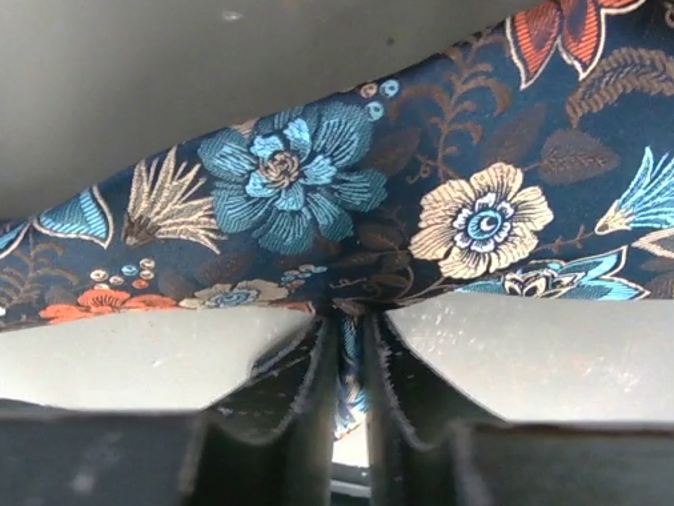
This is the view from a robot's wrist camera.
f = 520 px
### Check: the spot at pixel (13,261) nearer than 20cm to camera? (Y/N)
Y

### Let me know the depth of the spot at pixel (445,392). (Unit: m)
I'd estimate 0.084m.

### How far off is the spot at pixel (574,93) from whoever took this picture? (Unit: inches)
Looks like 3.4in.

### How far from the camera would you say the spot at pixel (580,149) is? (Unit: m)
The camera is 0.092m from the spot at pixel (580,149).

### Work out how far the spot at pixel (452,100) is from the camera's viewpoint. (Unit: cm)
About 8.9cm.

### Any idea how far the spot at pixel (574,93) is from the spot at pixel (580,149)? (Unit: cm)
~1.0cm

